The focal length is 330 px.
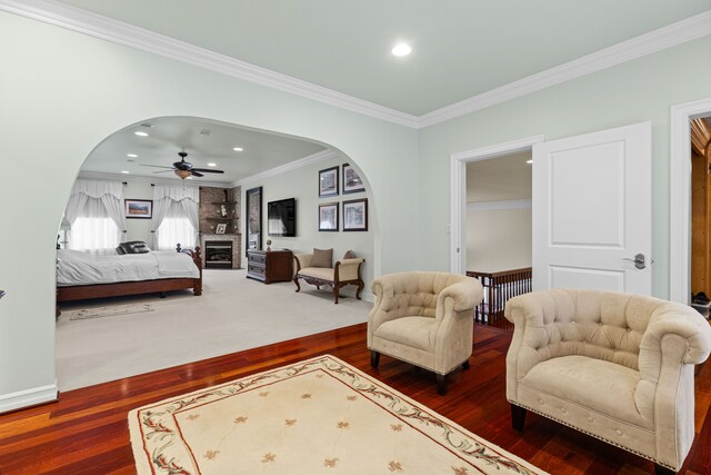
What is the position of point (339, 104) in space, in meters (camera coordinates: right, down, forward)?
(-0.20, -1.62, 3.99)

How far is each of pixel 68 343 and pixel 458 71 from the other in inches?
195

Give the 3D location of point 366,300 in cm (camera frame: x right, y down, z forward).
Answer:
(18, 108, 561)

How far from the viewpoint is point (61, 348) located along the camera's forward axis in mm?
3309

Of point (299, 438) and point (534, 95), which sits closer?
point (299, 438)

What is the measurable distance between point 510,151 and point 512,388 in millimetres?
2782

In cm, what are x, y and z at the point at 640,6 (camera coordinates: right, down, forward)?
(206, -167, 237)

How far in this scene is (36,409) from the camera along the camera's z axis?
2.22 meters

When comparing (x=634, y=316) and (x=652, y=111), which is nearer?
(x=634, y=316)

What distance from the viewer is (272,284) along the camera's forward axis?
7.44 m

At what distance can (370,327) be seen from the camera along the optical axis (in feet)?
9.36

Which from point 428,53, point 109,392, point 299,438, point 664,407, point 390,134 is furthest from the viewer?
point 390,134

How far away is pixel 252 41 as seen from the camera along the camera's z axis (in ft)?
9.34

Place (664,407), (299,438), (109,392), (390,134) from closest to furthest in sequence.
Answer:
(664,407)
(299,438)
(109,392)
(390,134)

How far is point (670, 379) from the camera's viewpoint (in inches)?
57.3

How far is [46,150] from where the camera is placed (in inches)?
91.5

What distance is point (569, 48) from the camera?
2.93 meters

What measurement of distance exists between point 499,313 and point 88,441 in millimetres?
5286

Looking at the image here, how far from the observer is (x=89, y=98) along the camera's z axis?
8.16 feet

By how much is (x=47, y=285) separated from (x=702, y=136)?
6767 millimetres

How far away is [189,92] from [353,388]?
2.89 m

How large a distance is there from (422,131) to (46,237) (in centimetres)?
429
